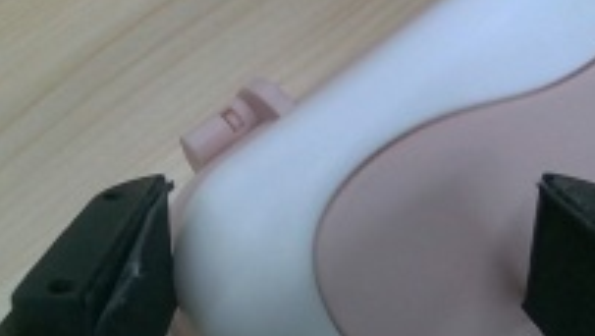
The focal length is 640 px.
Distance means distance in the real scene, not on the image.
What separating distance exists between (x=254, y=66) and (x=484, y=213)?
0.609 ft

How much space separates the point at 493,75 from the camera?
121 mm

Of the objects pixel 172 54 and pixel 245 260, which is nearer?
pixel 245 260

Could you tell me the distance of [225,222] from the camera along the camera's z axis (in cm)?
9.8

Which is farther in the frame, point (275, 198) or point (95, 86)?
point (95, 86)

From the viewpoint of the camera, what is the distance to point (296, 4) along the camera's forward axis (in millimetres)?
295

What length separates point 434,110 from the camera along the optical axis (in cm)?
11.5

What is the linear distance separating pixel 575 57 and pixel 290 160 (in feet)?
0.217

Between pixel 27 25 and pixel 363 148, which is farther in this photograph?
pixel 27 25

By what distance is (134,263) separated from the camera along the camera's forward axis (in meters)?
0.081

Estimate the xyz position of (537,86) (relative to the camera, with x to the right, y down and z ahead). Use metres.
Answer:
(0.047, -0.016, 0.125)

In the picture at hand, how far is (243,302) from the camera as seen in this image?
9.5 cm

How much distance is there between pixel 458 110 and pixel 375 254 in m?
0.034

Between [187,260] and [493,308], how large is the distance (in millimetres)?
50

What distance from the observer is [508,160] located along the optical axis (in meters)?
0.117

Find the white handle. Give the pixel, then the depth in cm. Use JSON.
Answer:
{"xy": [287, 213], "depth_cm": 10.0}

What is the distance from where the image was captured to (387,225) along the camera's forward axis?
0.340 feet

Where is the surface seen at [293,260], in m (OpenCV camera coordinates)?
(-0.001, 0.014, 0.097)
